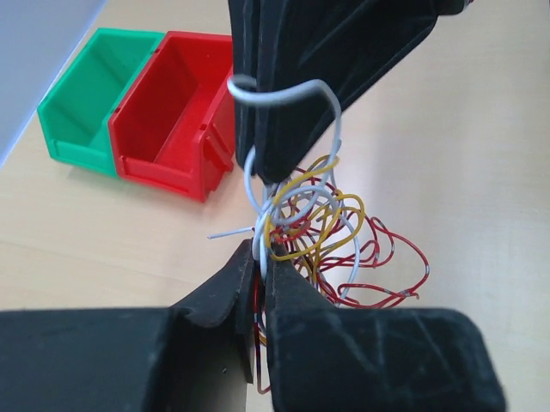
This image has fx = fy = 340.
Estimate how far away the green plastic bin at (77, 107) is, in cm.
43.6
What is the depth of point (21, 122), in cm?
52.7
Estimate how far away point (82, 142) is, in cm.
44.7
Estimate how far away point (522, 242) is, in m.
0.276
